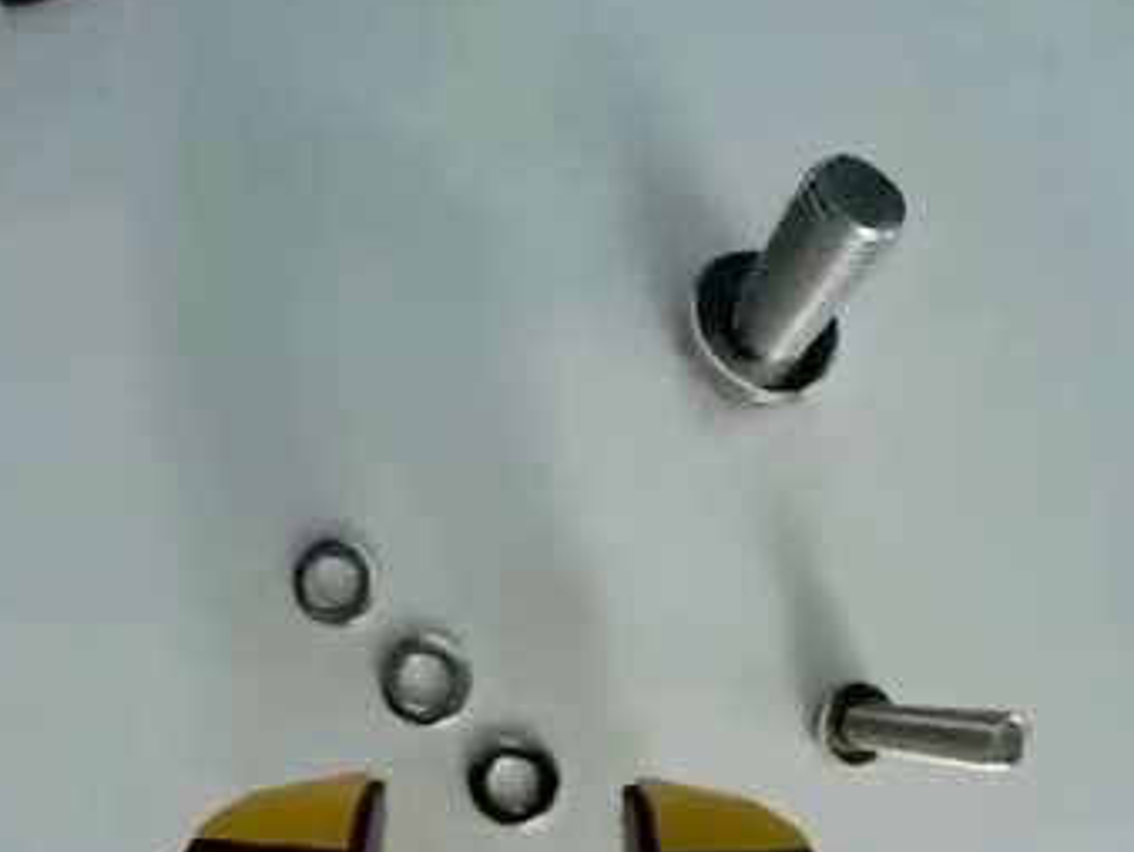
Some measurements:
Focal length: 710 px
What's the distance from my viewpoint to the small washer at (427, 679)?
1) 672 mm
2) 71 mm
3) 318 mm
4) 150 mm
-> 4) 150 mm
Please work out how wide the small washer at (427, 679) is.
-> 20 mm
